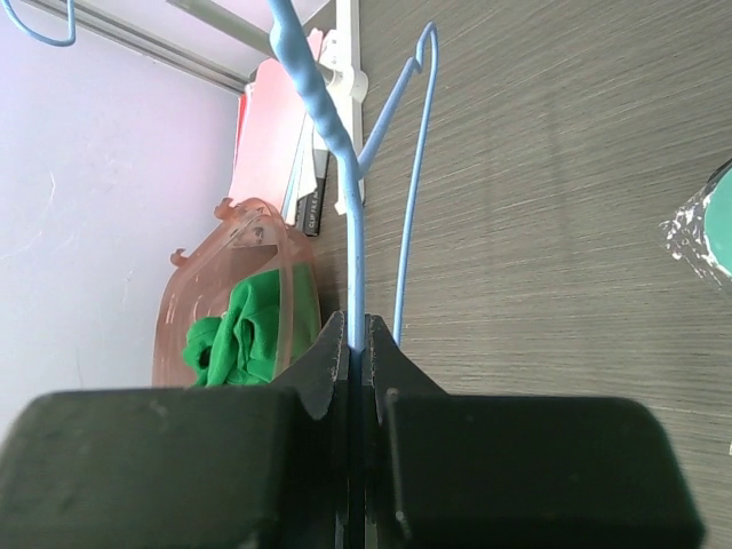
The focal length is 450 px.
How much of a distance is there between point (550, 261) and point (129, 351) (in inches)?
27.08

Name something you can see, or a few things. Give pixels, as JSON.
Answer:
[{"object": "hanger", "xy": [355, 229]}]

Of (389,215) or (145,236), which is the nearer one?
(389,215)

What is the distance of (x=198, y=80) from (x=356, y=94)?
0.459 m

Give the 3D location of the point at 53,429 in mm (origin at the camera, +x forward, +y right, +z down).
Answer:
(32, -23, 11)

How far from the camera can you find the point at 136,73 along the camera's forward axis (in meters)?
0.809

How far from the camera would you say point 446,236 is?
462 mm

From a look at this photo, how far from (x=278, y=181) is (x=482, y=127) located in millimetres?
368

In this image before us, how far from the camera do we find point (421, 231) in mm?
489

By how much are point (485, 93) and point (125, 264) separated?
64.1 cm

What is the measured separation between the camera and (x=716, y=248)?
0.203 metres

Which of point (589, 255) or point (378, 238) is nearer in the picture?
point (589, 255)

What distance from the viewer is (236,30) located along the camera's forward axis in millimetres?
503

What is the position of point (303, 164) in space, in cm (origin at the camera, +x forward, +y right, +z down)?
(66.2, -9.5, -16.3)

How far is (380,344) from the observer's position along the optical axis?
11.5 cm

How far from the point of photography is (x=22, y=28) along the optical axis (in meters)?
0.686

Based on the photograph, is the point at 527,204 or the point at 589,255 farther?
the point at 527,204

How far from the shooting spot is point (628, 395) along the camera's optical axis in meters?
0.314
